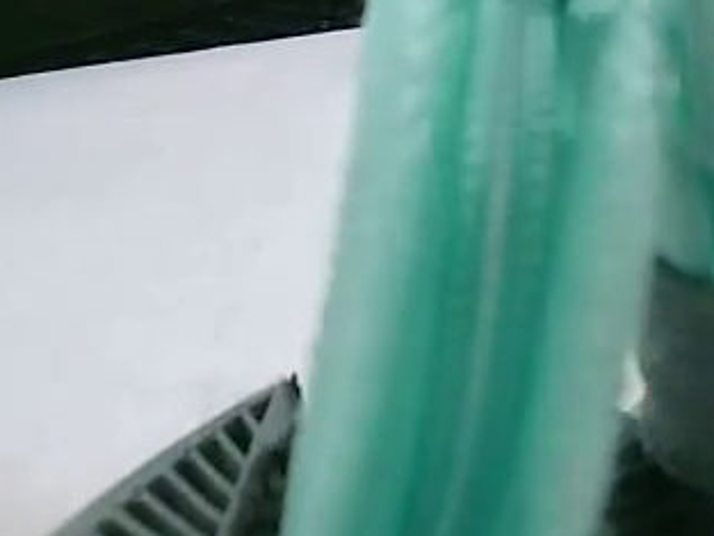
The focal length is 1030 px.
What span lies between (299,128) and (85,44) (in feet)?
1.027

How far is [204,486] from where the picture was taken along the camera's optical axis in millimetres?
114

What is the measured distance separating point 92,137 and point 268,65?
0.094m

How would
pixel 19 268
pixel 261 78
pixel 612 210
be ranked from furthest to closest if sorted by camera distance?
pixel 261 78 → pixel 19 268 → pixel 612 210

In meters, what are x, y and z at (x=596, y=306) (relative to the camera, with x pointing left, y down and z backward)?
(-0.018, 0.003, -0.080)

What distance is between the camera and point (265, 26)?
73.3 centimetres

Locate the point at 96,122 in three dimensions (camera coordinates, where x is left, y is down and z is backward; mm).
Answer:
(110, -62, -434)

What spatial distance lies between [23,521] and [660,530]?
0.223m

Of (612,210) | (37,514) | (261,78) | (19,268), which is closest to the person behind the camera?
(612,210)

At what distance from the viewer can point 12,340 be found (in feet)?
1.103

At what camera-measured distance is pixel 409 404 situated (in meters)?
0.084

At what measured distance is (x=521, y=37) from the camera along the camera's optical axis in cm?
8.2

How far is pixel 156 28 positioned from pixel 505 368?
2.158 feet

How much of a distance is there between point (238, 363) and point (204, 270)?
0.048 metres

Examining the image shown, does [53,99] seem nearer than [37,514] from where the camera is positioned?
No

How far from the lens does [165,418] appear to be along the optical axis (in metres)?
0.314

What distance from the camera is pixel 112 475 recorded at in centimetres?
29.7

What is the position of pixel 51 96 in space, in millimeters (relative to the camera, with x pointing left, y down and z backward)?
(134, -75, -447)

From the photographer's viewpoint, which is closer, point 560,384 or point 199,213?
point 560,384

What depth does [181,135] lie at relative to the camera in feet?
1.409

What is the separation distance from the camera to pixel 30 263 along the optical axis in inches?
14.39

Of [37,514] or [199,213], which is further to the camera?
[199,213]

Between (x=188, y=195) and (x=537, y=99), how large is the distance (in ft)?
1.075
